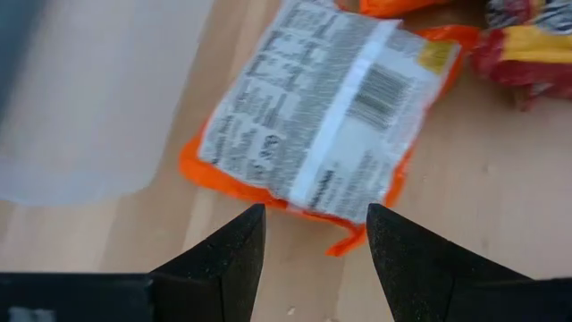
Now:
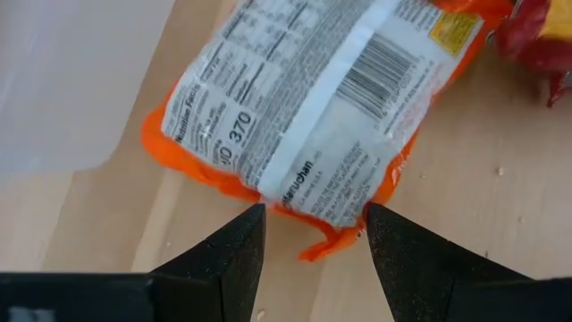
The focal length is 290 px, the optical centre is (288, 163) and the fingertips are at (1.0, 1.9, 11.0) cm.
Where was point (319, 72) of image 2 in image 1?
[331, 97]
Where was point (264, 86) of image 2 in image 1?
[287, 112]
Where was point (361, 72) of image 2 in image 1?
[366, 94]
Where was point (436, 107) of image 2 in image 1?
[429, 117]
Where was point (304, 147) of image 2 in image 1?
[324, 159]
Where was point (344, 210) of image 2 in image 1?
[362, 209]
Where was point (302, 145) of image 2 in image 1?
[323, 157]
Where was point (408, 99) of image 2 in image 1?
[405, 113]
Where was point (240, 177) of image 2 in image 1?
[270, 189]
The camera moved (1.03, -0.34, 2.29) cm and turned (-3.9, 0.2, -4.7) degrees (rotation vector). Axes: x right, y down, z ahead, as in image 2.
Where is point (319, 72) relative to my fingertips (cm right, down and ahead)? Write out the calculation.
Match in image 1: (331, 97)
Lens distortion: small
Corrected for the turn = (331, 97) rotated by (3.9, -0.2, 4.7) degrees = (337, 80)
Disparity in x = 337 - 319 = 18 px
Pixels from centre = 337 - 288 = 49 px
Depth = (focal length * move right - pixels from centre * move ahead) / disparity = (290 * 1.03 - 49 * 2.29) / 18 = (298.7 - 112.21) / 18 = 186.49 / 18 = 10.4 cm
Right of the camera = (x - centre x) * depth / focal length = (319 - 288) * 10.4 / 290 = 1.1 cm
Down from the camera = (y - centre y) * depth / focal length = (72 - 163) * 10.4 / 290 = -3.3 cm
From the fingertips = (right, down, depth) - fingertips = (1.1, -3.3, 10.4) - (1.0, 1.9, 11.0) = (0.1, -5.2, -0.6) cm
Is that point where the fingertips would close? no
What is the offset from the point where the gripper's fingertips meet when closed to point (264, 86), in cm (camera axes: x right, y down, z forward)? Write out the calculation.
Match in image 1: (287, 112)
Lens distortion: small
Corrected for the turn = (287, 112) rotated by (3.9, -0.2, 4.7) degrees = (291, 91)
Disparity in x = 291 - 264 = 27 px
Pixels from centre = 291 - 288 = 3 px
Depth = (focal length * move right - pixels from centre * move ahead) / disparity = (290 * 1.03 - 3 * 2.29) / 27 = (298.7 - 6.87) / 27 = 291.83 / 27 = 10.8 cm
Right of the camera = (x - centre x) * depth / focal length = (264 - 288) * 10.8 / 290 = -0.9 cm
Down from the camera = (y - centre y) * depth / focal length = (86 - 163) * 10.8 / 290 = -2.9 cm
From the fingertips = (right, down, depth) - fingertips = (-0.9, -2.9, 10.8) - (1.0, 1.9, 11.0) = (-1.9, -4.8, -0.2) cm
Is that point where the fingertips would close? no
